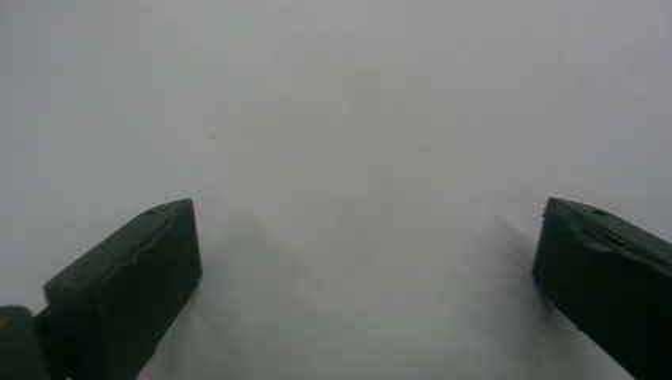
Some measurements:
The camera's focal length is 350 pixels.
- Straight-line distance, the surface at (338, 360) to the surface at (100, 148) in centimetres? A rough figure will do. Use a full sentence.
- A string stretched from the surface at (338, 360) to the surface at (100, 148) would measure 10 cm.
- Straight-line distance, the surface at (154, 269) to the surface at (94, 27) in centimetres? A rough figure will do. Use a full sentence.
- A string stretched from the surface at (154, 269) to the surface at (94, 27) would measure 13 cm.
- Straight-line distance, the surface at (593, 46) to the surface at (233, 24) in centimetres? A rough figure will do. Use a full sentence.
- A string stretched from the surface at (593, 46) to the surface at (233, 24) would measure 14 cm.
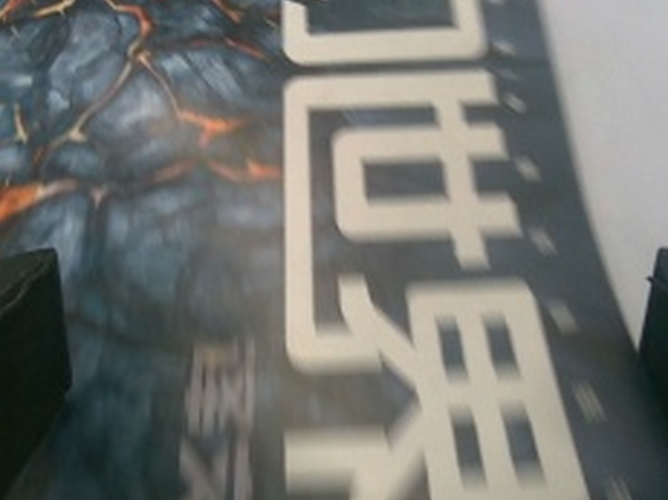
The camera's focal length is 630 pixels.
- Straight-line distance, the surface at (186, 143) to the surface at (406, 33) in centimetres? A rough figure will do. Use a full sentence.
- A string stretched from the surface at (186, 143) to the surface at (406, 33) would measure 6 cm.
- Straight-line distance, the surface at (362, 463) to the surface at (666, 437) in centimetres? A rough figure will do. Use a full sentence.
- A string stretched from the surface at (362, 463) to the surface at (666, 437) would measure 4 cm.
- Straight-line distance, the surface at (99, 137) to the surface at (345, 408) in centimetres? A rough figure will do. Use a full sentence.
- A string stretched from the surface at (99, 137) to the surface at (345, 408) would measure 6 cm.
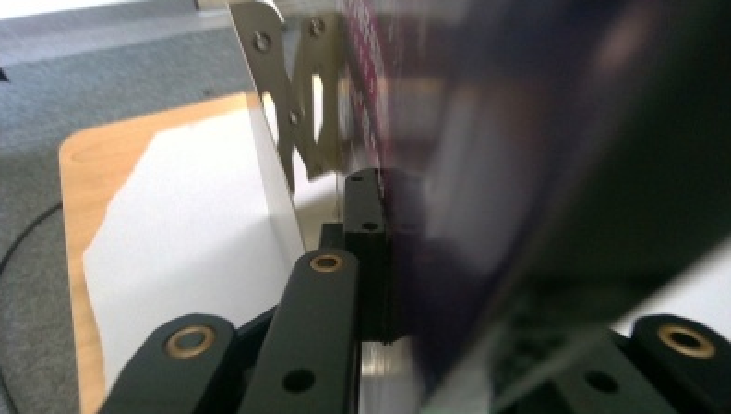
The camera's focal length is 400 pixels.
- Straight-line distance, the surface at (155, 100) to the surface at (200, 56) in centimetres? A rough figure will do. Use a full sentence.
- A string stretched from the surface at (155, 100) to the surface at (200, 56) would measure 26 cm.
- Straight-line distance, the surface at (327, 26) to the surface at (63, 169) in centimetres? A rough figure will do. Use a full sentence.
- A string stretched from the surface at (327, 26) to the surface at (63, 169) would measure 29 cm.
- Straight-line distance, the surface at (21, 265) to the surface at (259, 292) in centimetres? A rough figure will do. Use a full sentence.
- A string stretched from the surface at (21, 265) to the surface at (259, 292) would measure 105 cm.
